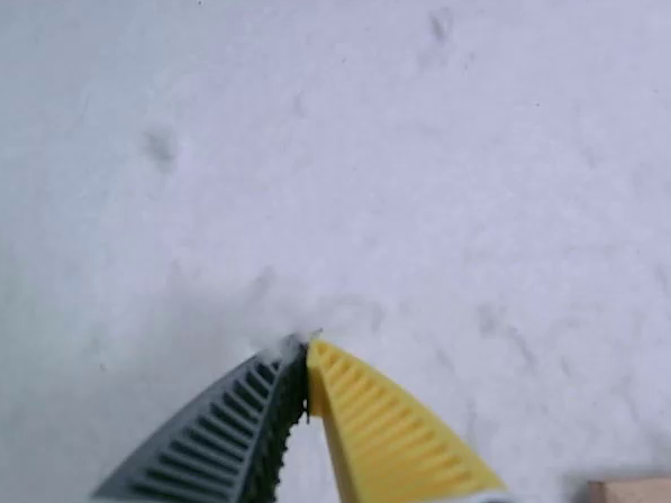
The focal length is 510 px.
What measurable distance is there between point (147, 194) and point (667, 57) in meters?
0.205

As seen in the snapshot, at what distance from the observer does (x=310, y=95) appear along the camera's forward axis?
0.190 meters

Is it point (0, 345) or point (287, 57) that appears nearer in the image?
point (0, 345)

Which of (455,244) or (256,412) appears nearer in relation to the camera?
(256,412)

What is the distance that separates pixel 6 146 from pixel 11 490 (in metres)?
0.112

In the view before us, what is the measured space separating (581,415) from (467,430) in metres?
0.035

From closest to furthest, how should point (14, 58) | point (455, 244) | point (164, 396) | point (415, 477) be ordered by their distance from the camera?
point (415, 477) → point (164, 396) → point (455, 244) → point (14, 58)

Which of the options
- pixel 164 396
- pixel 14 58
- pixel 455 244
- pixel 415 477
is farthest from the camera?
pixel 14 58

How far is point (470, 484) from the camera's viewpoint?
8.3 cm

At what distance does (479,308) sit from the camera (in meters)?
0.161

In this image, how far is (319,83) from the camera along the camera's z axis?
19.2 cm

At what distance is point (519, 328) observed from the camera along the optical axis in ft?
0.523

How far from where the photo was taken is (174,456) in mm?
86

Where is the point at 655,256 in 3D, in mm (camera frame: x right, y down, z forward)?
(107, 2, 170)

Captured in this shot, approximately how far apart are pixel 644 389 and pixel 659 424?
0.011 metres

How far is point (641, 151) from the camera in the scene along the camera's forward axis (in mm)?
185

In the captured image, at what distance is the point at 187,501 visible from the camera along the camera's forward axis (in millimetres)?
78

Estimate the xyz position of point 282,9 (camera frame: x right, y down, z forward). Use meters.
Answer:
(-0.021, -0.097, 0.205)

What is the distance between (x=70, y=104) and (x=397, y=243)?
127 millimetres

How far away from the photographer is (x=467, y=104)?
0.191 m

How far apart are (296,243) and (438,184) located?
0.178ft

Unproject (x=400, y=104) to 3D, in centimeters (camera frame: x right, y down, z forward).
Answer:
(2.4, -5.4, 19.0)
